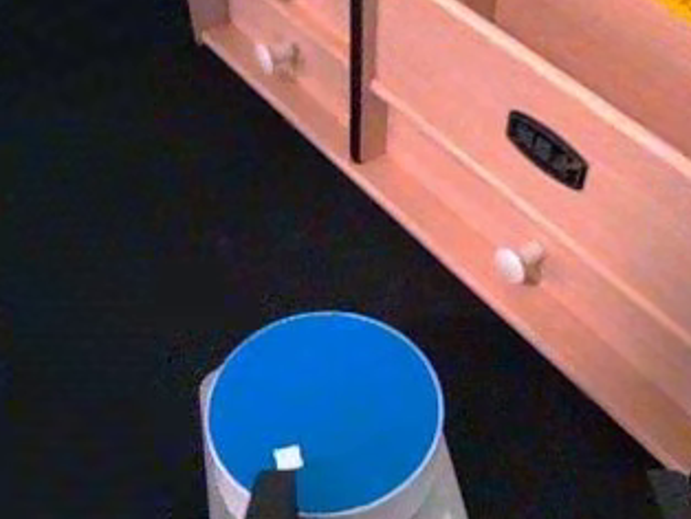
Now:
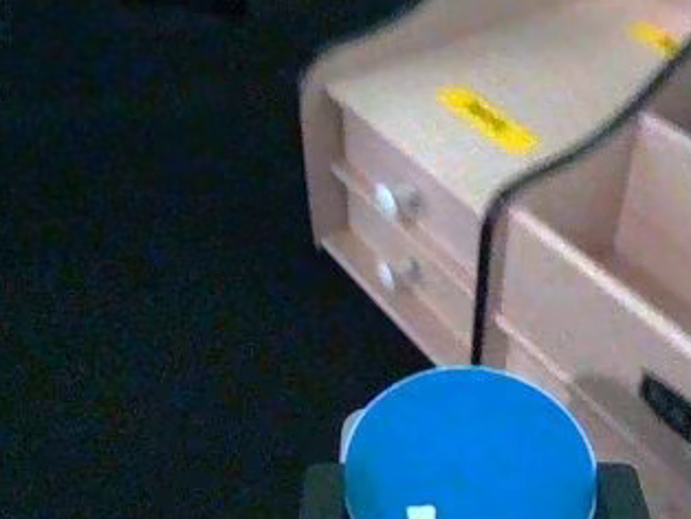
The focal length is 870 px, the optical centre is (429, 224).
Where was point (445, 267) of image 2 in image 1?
[323, 41]
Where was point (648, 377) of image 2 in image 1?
[514, 114]
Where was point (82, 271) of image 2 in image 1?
out of view
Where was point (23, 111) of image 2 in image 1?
out of view
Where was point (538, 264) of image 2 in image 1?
[408, 14]
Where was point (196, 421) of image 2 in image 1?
[71, 201]
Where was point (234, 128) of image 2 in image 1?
out of view
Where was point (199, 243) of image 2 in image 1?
[73, 40]
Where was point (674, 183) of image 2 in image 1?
out of view
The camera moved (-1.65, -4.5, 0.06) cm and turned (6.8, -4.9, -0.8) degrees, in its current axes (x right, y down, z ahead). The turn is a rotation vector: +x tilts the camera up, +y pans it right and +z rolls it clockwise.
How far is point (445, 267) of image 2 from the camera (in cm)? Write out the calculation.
Match in image 1: (323, 41)
Lens distortion: small
With the camera's turn undone = (323, 41) rotated by (-6.8, 4.9, 0.8) degrees = (401, 147)
Parallax in y = 147 - 267 = -120 px
Pixels from centre = 147 - 224 = -77 px
Depth = (focal length × move down - pixels from centre × move ahead) / parallax = (870 × (-4.5) - (-77) × 0.06) / (-120) = (-3915 - (-4.62)) / (-120) = -3910.38 / (-120) = 32.6 cm
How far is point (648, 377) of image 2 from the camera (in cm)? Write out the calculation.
Match in image 1: (514, 114)
Lens distortion: small
With the camera's turn undone = (514, 114) rotated by (-6.8, 4.9, 0.8) degrees = (590, 219)
Parallax in y = 219 - 377 = -158 px
Pixels from centre = 219 - 224 = -5 px
Depth = (focal length × move down - pixels from centre × move ahead) / parallax = (870 × (-4.5) - (-5) × 0.06) / (-158) = (-3915 - (-0.3)) / (-158) = -3914.7 / (-158) = 24.8 cm
